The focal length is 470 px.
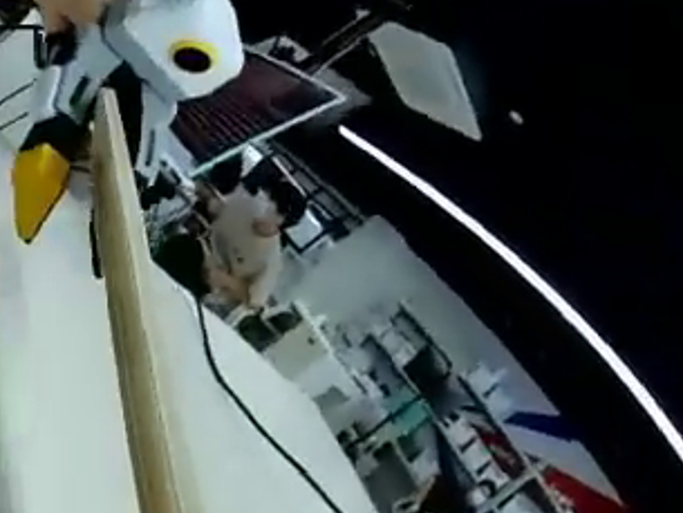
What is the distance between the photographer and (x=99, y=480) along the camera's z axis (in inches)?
8.55

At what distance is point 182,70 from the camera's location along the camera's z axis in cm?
26.0

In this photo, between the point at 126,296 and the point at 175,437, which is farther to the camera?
the point at 126,296

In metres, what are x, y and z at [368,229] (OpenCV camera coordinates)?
(0.372, -0.367, 6.448)

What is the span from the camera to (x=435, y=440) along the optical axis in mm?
4684

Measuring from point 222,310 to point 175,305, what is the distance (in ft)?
5.969

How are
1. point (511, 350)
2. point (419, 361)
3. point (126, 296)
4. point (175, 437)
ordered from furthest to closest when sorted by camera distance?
point (511, 350) > point (419, 361) > point (126, 296) > point (175, 437)

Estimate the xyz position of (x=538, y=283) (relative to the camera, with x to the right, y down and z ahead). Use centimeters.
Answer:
(168.1, 16.4, 375.2)

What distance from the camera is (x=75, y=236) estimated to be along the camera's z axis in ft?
1.443

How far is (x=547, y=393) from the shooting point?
469.6 cm

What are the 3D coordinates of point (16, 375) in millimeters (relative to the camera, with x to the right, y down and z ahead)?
(-177, 63, 210)

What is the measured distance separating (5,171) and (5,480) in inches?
13.88

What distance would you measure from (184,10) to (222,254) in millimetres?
2102

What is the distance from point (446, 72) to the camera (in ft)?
9.575

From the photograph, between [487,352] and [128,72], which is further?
[487,352]

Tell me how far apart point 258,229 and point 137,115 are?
6.588ft

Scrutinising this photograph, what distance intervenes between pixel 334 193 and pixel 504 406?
352.2cm

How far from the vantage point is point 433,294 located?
568.9cm

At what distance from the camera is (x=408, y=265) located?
19.642 feet

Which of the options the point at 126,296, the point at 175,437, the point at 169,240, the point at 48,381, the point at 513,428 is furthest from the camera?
the point at 513,428

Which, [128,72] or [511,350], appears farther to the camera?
[511,350]

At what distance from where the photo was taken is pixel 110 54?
24.0cm

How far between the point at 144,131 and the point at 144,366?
20.4 cm
